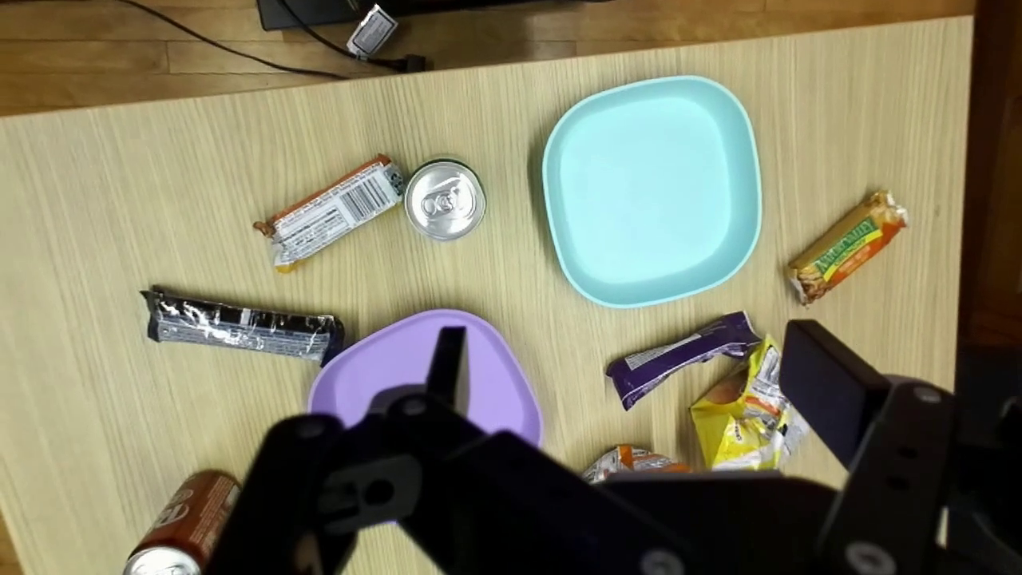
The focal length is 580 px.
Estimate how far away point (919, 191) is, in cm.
55.5
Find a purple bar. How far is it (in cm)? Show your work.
Position in the image: (729, 338)
Edge pixels: (615, 387), (750, 327)
Apparent span = √((750 - 615)² + (387 - 327)²) = 148 px
True span ≈ 14.0 cm
Distance from the camera = focal length × true span / apparent span = 580 × 14.0 / 148 = 54.9 cm
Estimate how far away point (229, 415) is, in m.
0.511
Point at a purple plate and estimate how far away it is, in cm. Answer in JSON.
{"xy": [385, 362], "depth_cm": 51.8}
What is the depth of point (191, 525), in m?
0.446
